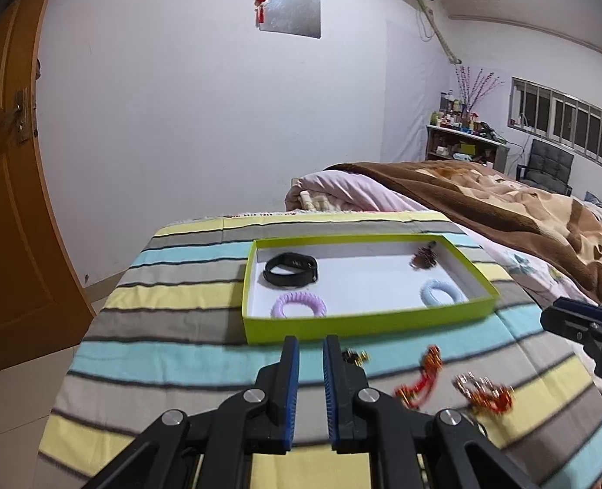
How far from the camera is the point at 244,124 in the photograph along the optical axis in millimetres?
1231

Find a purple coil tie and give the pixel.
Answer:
[298, 306]

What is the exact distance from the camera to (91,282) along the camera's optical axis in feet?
3.356

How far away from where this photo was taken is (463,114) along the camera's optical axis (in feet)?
6.791

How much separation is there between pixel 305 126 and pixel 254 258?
1306 mm

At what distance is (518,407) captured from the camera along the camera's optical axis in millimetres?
146

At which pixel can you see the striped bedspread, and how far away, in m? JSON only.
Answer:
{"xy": [174, 288], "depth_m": 0.307}

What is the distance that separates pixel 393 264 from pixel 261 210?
1.209m

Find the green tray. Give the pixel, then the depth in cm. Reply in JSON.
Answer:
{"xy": [370, 321], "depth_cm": 22.7}

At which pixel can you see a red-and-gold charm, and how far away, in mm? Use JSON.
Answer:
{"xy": [422, 377], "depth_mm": 189}

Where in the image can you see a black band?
(291, 271)

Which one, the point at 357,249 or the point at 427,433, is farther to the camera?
the point at 357,249

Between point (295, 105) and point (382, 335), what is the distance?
4.606 ft

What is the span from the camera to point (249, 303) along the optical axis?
0.263 m

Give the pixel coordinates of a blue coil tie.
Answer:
(443, 293)

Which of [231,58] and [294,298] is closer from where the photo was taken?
[294,298]

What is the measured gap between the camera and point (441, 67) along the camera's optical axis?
1.926 meters

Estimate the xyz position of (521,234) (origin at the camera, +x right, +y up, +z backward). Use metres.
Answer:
(0.602, 0.047, -0.552)

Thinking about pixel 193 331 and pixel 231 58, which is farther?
pixel 231 58

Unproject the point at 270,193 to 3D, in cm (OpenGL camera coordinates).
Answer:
(-17.3, 28.9, -148.1)

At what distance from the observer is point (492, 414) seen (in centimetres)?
14.8

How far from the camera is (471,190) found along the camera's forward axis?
0.774 m

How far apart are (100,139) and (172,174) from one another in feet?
1.334
